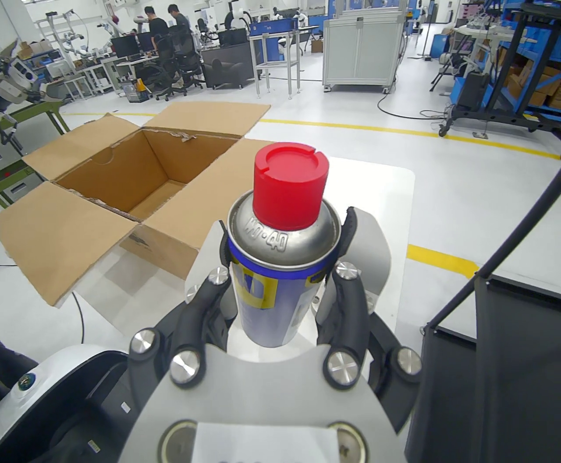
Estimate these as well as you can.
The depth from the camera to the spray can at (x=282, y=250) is 9.4 centimeters.
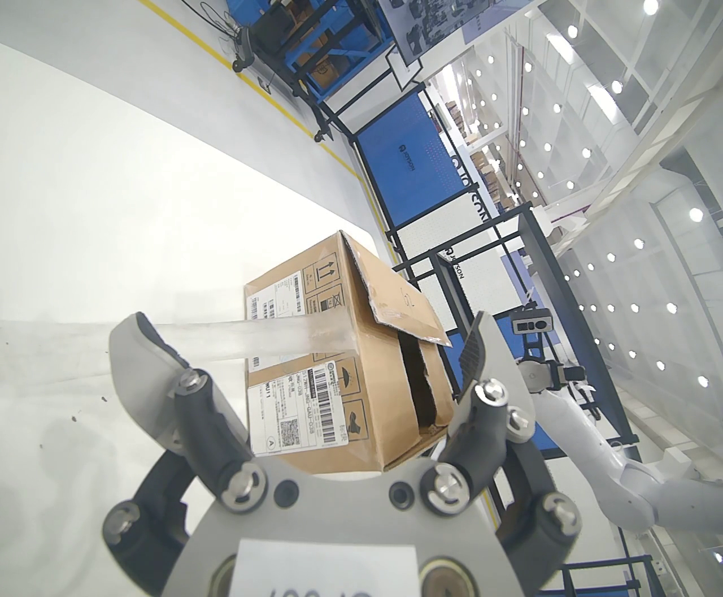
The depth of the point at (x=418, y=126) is 324.0 centimeters.
